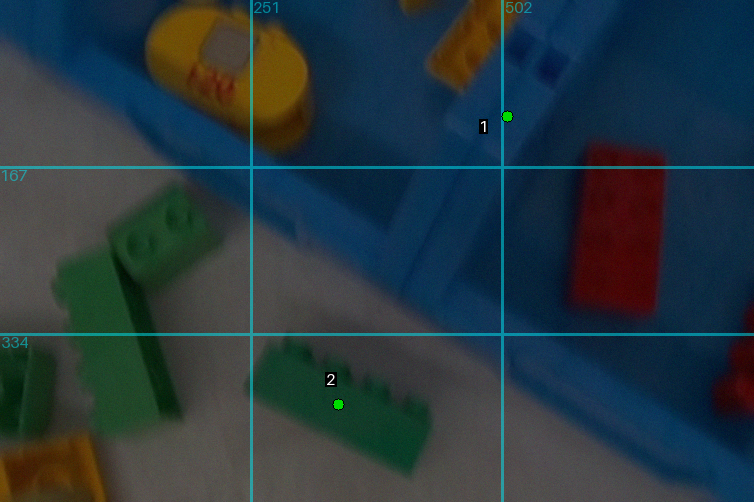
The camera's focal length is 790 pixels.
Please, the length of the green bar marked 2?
Somewhere around 6.3 cm.

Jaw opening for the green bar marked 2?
I'd say 2.1 cm.

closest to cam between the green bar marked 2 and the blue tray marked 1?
Pretty sure it's the blue tray.

